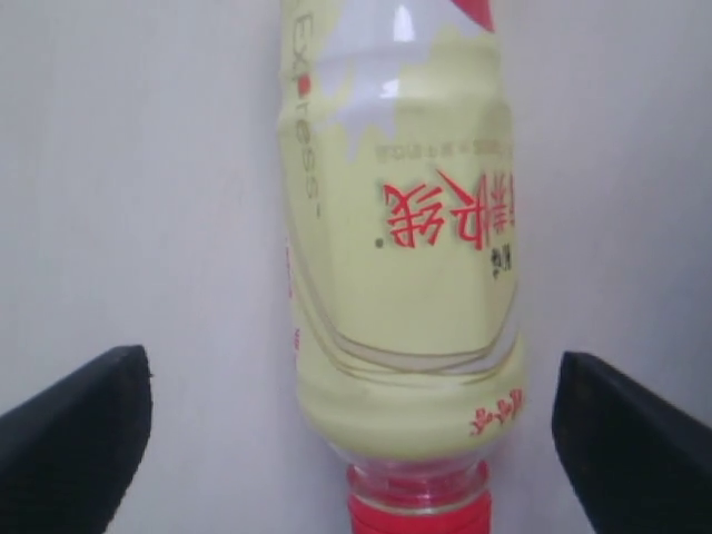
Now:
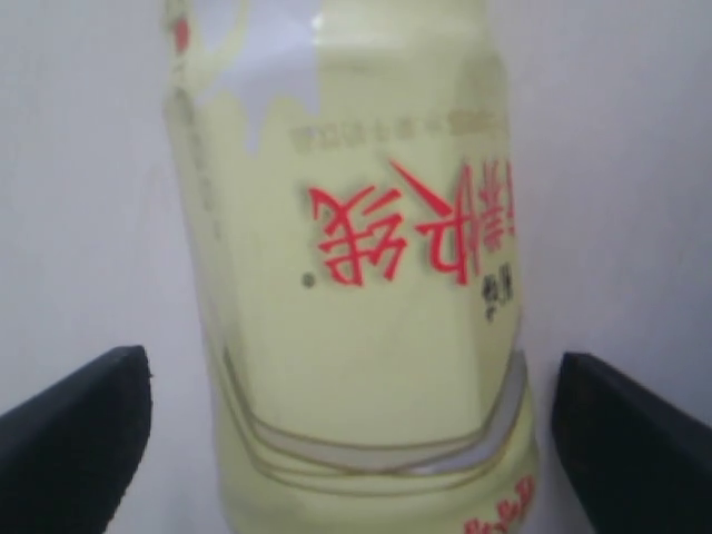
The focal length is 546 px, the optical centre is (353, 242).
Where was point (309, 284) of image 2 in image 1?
[380, 245]
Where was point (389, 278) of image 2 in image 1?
[432, 243]
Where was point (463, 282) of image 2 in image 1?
[479, 248]
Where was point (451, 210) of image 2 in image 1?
[473, 202]
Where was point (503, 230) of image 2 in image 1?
[506, 221]
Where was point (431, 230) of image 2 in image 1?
[460, 214]
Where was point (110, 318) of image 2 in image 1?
[188, 291]
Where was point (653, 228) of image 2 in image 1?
[611, 228]
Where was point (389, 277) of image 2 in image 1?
[432, 243]
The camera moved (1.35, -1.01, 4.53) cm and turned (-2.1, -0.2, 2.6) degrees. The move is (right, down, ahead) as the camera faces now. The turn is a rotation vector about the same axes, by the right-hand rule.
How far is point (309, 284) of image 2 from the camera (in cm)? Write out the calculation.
Match in image 1: (380, 245)
Lens distortion: small
With the camera's turn undone = (380, 245) rotated by (2.1, 0.2, -2.6) degrees = (382, 224)
Disparity in x = 382 − 309 = 73 px
Pixels from centre = 382 − 353 = 29 px
Depth = (focal length × move right − pixels from centre × move ahead) ÷ disparity = (546 × 1.35 − 29 × 4.53) ÷ 73 = (737.1 − 131.37) ÷ 73 = 605.73 ÷ 73 = 8.3 cm
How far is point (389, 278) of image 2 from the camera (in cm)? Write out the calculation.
Match in image 1: (432, 243)
Lens distortion: small
With the camera's turn undone = (432, 243) rotated by (2.1, 0.2, -2.6) degrees = (434, 219)
Disparity in y = 219 − 278 = -59 px
Pixels from centre = 219 − 242 = -23 px
Depth = (focal length × move down − pixels from centre × move ahead) ÷ disparity = (546 × (-1.01) − (-23) × 4.53) ÷ (-59) = (-551.46 − (-104.19)) ÷ (-59) = -447.27 ÷ (-59) = 7.6 cm
